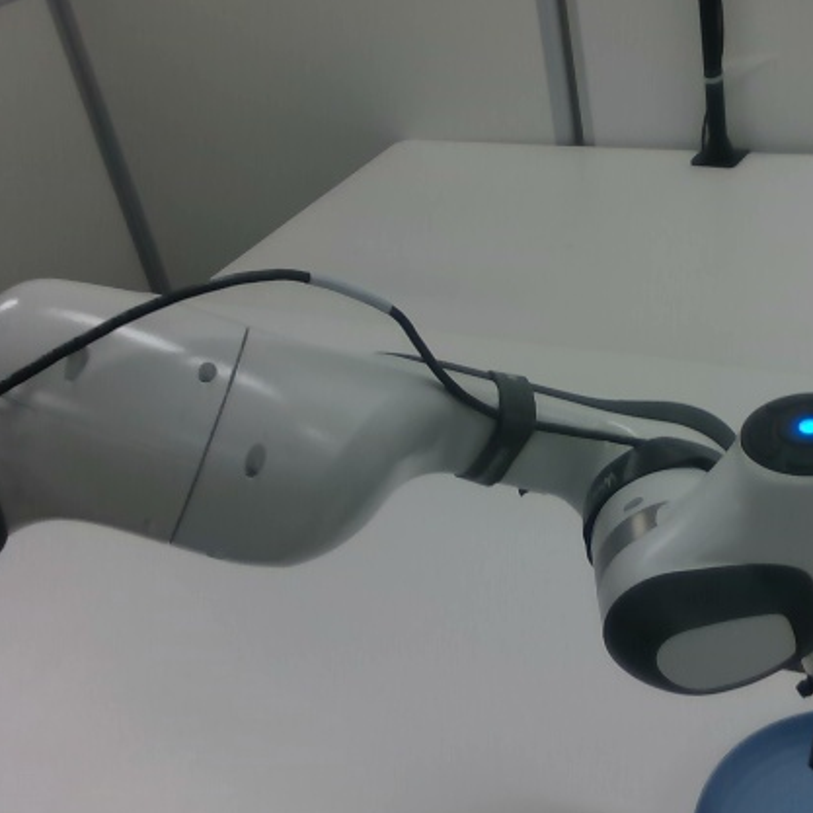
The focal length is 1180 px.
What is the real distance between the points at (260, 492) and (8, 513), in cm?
10.6
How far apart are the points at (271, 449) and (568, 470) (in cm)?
21.2
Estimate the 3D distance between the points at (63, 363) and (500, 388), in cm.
23.3
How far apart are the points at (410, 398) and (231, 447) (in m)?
0.106
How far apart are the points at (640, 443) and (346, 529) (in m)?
0.185
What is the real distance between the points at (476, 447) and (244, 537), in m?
0.162
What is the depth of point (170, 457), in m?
0.506
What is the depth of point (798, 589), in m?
0.576
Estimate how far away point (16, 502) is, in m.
0.504
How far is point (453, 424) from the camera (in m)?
0.633
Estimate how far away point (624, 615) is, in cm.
59.2
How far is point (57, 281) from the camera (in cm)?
52.9
